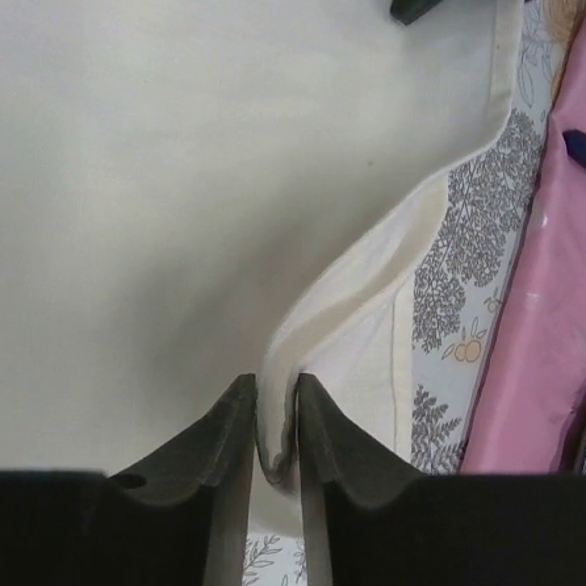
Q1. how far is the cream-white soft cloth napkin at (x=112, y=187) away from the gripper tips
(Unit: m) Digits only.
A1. 0.093

